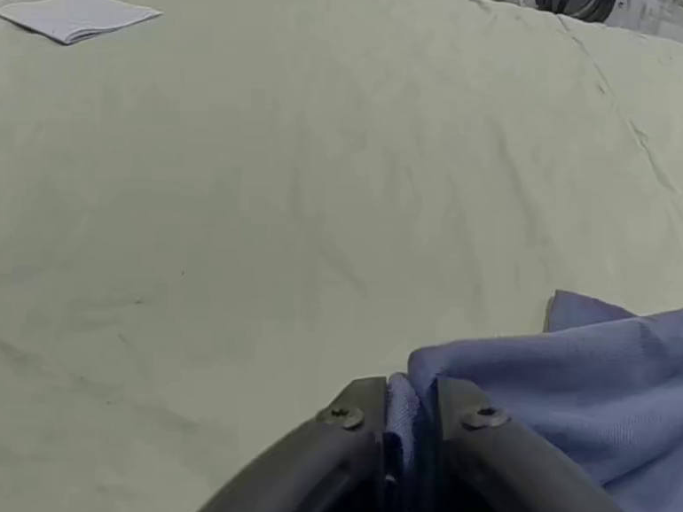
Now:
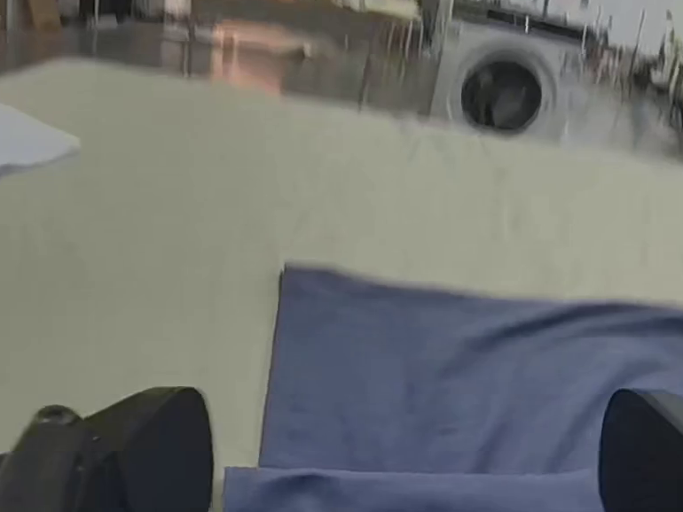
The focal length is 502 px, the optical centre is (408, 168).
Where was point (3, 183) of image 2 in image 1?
[82, 47]
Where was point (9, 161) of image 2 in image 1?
[87, 28]
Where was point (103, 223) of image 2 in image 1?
[186, 78]
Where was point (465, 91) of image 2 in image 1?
out of view
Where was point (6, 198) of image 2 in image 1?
[85, 63]
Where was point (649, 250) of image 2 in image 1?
out of view
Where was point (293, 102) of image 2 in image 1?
out of view
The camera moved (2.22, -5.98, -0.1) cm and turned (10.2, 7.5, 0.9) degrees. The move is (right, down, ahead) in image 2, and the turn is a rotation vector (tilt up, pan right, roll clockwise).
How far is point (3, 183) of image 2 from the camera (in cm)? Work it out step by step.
In image 1: (82, 47)
Lens distortion: too large to triangulate
Estimated depth ≈ 43.8 cm
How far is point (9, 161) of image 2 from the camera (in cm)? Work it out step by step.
In image 1: (87, 28)
Lens distortion: too large to triangulate
Estimated depth ≈ 47.1 cm
